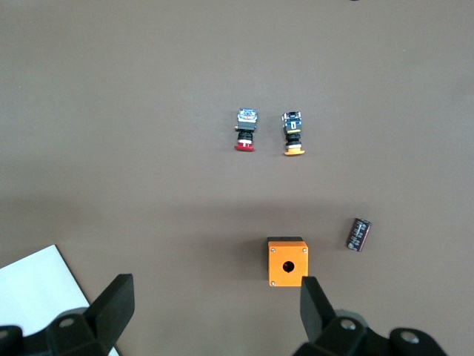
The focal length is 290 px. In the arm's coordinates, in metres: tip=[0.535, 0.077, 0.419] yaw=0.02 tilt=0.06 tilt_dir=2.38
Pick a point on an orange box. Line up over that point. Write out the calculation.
Orange box: pixel (289, 252)
Going straight down, the gripper lands at: (241, 193)
Offset right in the image ≈ 0.090 m
Offset up in the image ≈ -0.105 m
Image right, in the arm's axes = (cos(yaw), sin(yaw)) = (cos(0.02), sin(0.02)) = (1.000, 0.020)
Image up, in the arm's axes = (-sin(yaw), cos(yaw)) = (-0.020, 1.000)
Move = offset right × image right + offset up × image up = 0.090 × (1.000, 0.020) + (-0.105) × (-0.020, 1.000) = (0.092, -0.103) m
New position = tip + move = (0.535, 0.077) + (0.092, -0.103) = (0.627, -0.026) m
Distance to move = √(0.092² + (-0.103)²) = 0.138 m
Already lined up (within 0.02 m)? 0.138 ≥ 0.02, so no
